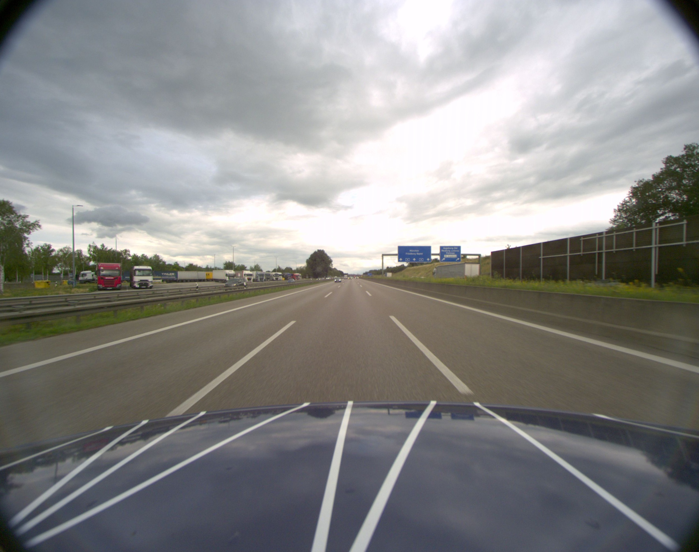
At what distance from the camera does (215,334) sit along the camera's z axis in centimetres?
749

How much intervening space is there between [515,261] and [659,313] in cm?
5072

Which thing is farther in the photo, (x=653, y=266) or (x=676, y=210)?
(x=676, y=210)

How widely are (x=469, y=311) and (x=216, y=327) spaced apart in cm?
1000

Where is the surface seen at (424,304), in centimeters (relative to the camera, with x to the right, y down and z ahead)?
(400, 141, 1337)

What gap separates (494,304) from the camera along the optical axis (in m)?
9.94

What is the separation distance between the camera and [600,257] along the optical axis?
31351 millimetres

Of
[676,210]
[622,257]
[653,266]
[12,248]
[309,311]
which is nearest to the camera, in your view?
[309,311]

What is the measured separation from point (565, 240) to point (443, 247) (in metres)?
28.8

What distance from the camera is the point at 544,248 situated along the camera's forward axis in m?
40.7

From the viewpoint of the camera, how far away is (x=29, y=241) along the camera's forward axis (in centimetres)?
2476

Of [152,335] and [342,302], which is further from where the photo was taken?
[342,302]

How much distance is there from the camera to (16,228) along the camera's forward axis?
24.0m

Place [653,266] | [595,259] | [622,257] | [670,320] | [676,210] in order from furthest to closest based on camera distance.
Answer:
[676,210]
[595,259]
[622,257]
[653,266]
[670,320]

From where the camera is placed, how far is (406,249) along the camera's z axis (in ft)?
211

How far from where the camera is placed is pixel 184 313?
493 inches

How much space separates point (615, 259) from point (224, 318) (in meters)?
42.2

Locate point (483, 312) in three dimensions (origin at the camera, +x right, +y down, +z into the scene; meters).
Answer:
(5.53, 1.39, 10.23)

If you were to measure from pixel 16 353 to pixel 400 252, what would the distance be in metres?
62.5

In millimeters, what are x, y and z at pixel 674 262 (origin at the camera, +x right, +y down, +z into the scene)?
(31847, -1593, 24120)

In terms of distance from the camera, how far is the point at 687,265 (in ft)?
76.1

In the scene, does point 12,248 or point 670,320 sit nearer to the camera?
point 670,320

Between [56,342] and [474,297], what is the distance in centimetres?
1514
